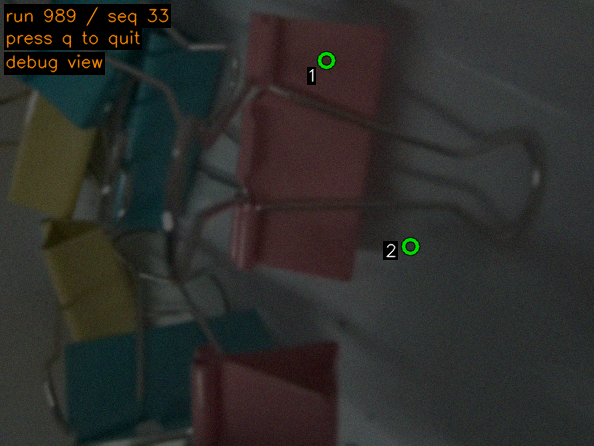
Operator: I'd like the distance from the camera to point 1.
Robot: 10.5 centimetres
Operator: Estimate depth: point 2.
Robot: 12.3 centimetres
